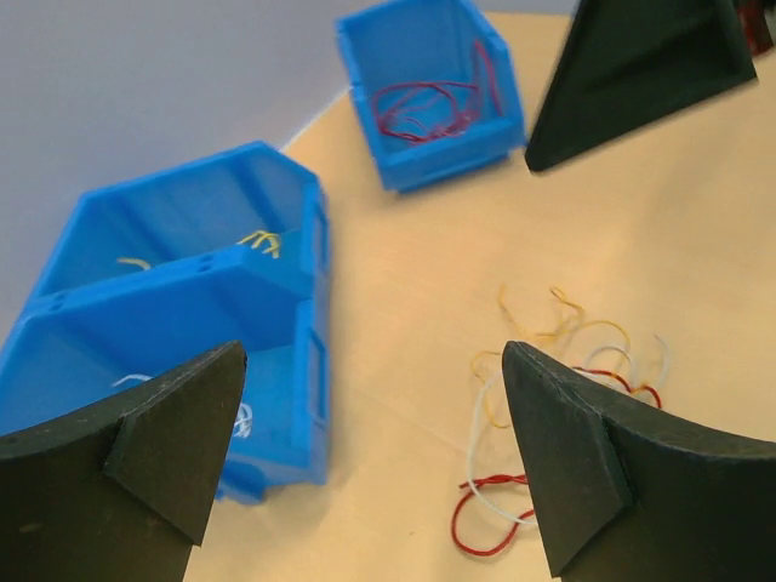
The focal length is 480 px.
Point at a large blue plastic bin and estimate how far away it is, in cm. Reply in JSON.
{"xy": [400, 41], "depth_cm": 59.6}
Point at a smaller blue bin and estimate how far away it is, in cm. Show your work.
Pixel: (192, 209)
Edge pixels: (65, 229), (325, 213)
Size in the image = sqrt((325 - 65)^2 + (229 - 213)^2) = 260 px
Physical size: about 24.7 cm
Depth = focal length * physical size / size in the image = 480 * 24.7 / 260 = 45.6 cm
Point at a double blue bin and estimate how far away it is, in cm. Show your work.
Pixel: (149, 281)
Edge pixels: (17, 323), (327, 323)
Size in the image = 327 - 17 = 310 px
Physical size: about 24.9 cm
Depth = focal length * physical size / size in the image = 480 * 24.9 / 310 = 38.6 cm
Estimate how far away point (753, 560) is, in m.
0.053
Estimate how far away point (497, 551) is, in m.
0.293
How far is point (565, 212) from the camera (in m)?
0.441
